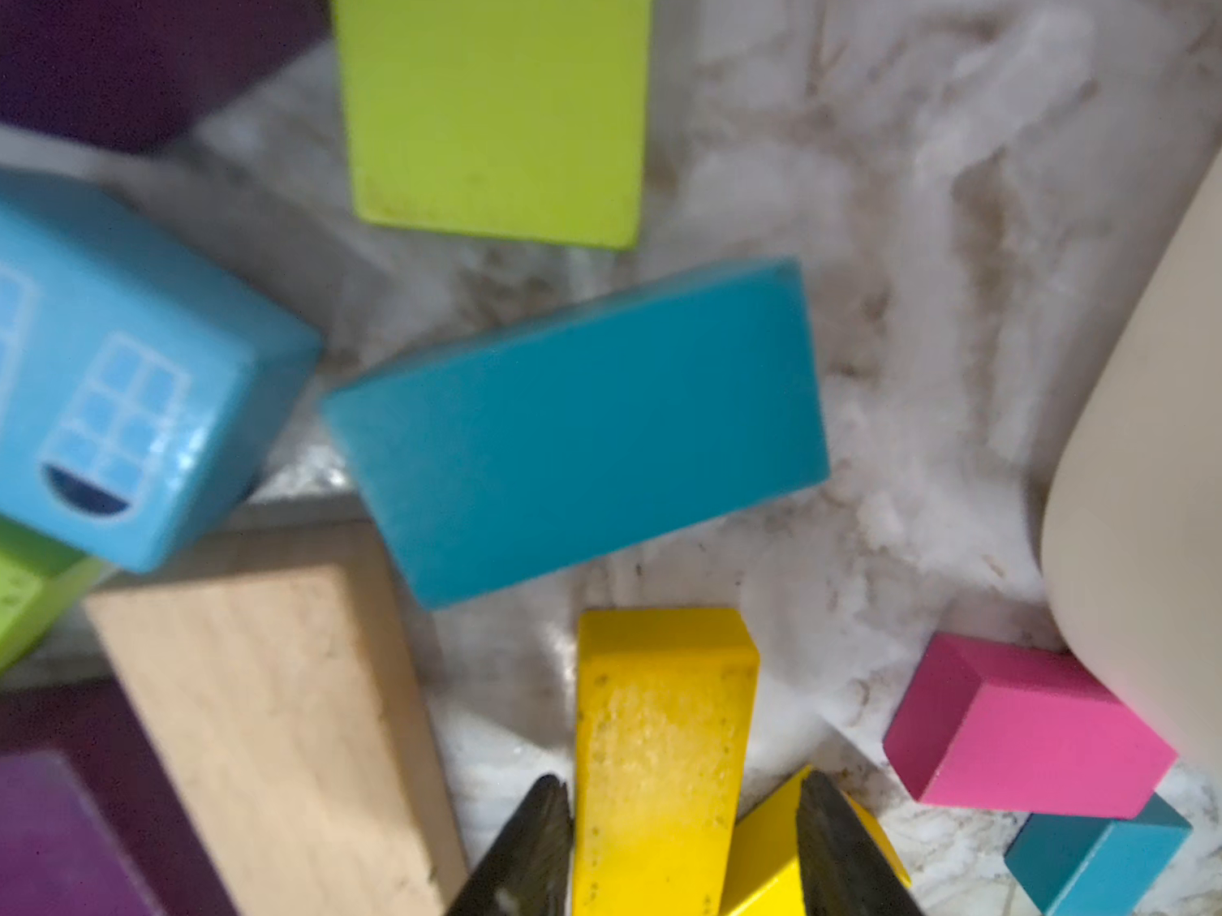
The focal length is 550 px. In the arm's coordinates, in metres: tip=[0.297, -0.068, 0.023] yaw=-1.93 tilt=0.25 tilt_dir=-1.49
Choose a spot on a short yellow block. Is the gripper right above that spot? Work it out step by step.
Short yellow block: pixel (657, 768)
Where the gripper would land: (687, 801)
Gap right in the image ~ -0.006 m
Gap up in the image ~ 0.011 m
Image right, in the arm's axes = (cos(yaw), sin(yaw)) = (cos(-1.93), sin(-1.93)) = (-0.352, -0.936)
Image up, in the arm's axes = (-sin(yaw), cos(yaw)) = (0.936, -0.352)
Move = gap right * image right + gap up * image up = -0.006 * (-0.352, -0.936) + 0.011 * (0.936, -0.352) = (0.012, 0.002) m
Goal = tip + move = (0.297, -0.068) + (0.012, 0.002) = (0.309, -0.066) m
Length of the move = sqrt(0.012**2 + 0.002**2) = 0.012 m
Lined up (within 0.02 m)? 0.012 < 0.02, so yes
